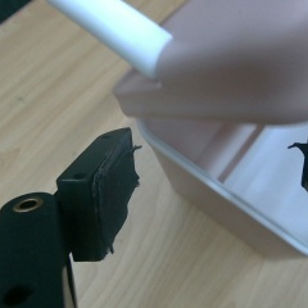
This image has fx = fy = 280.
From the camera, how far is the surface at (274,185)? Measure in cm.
About 18.2 cm.
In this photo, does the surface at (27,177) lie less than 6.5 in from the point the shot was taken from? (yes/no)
no
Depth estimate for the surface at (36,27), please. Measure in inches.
I'd say 17.0 in.
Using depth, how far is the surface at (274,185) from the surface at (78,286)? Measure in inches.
Close to 8.1 in.
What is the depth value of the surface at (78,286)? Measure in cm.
27.5 cm, roughly.
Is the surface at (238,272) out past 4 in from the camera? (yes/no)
yes
